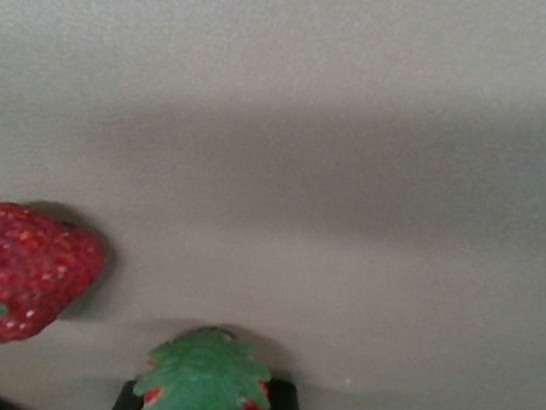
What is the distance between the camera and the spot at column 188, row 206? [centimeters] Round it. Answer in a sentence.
Seen from the camera, the spot at column 188, row 206 lies at a depth of 14 cm.

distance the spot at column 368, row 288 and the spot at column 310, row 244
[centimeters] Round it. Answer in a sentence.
The straight-line distance between the spot at column 368, row 288 and the spot at column 310, row 244 is 2 cm.

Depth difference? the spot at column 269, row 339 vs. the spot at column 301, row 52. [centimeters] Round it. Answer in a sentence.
From the viewpoint, the spot at column 269, row 339 is farther than the spot at column 301, row 52 by approximately 2 cm.

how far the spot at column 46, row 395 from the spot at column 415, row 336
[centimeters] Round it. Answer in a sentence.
Measured in 3D, the distance from the spot at column 46, row 395 to the spot at column 415, row 336 is 10 cm.

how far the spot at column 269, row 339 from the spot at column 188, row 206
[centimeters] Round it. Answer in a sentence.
A string stretched from the spot at column 269, row 339 to the spot at column 188, row 206 would measure 4 cm.

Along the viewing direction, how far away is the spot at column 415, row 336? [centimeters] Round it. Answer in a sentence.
The spot at column 415, row 336 lies at roughly 15 cm from the camera.

